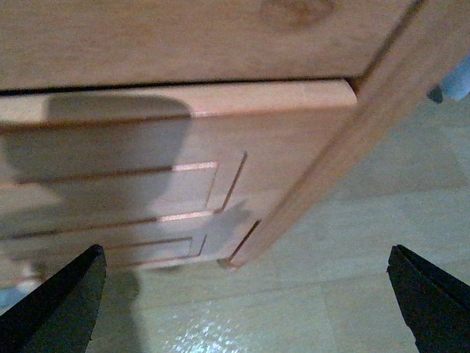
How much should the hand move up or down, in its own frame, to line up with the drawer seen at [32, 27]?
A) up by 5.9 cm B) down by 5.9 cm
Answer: A)
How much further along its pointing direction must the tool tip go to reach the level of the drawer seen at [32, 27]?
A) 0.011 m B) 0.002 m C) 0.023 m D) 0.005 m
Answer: C)
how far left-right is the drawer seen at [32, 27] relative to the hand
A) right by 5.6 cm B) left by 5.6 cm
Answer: B)
